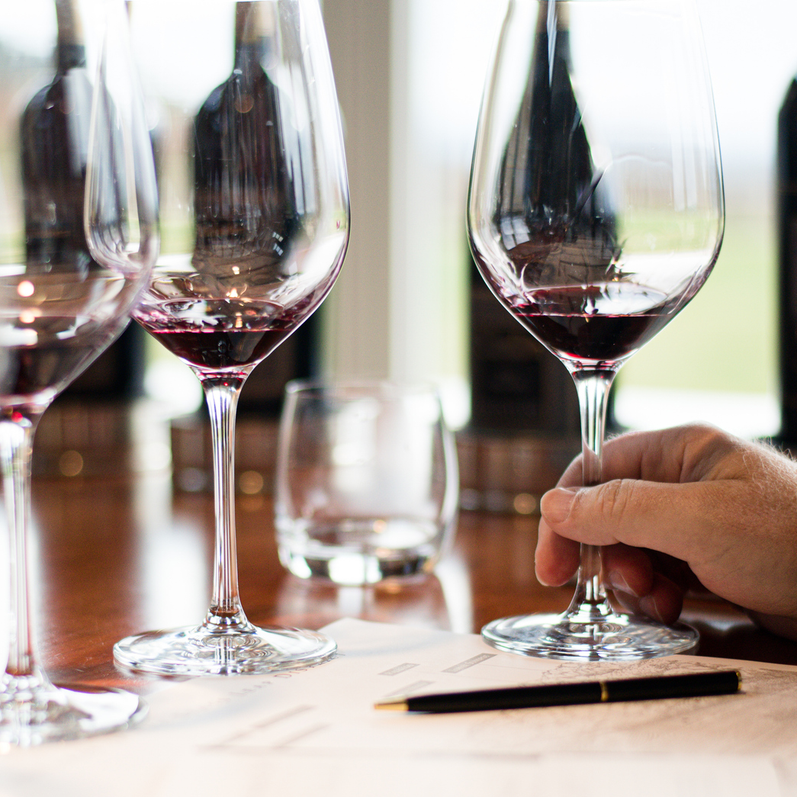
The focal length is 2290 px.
### Any idea how wide the clear drinking glass @ [364, 481] is? Use cm. Just the number.
8.4

### between the black pen @ [573, 693] and the clear drinking glass @ [364, 481] which is further from camera
clear drinking glass

### how far between the black pen @ [573, 693] and the clear drinking glass @ [364, 481]
Use cm. Just the number.
30.2

### Please tell me how long the black pen @ [573, 693] is. Use cm. Just the number.
12.8

